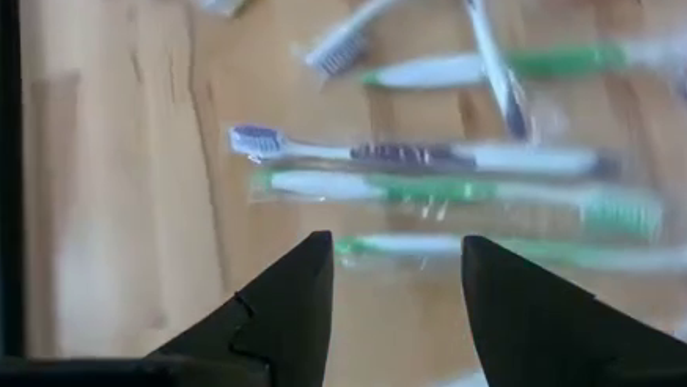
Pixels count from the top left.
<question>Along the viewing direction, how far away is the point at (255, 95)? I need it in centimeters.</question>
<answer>~27.5 centimeters</answer>
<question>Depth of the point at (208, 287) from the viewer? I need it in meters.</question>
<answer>~0.273 meters</answer>
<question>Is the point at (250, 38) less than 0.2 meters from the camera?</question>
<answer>No</answer>
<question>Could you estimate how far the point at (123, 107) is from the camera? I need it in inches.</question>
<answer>~11.9 inches</answer>
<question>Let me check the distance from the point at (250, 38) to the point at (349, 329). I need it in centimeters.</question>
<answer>~16.3 centimeters</answer>
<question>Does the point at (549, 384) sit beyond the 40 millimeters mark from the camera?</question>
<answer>Yes</answer>
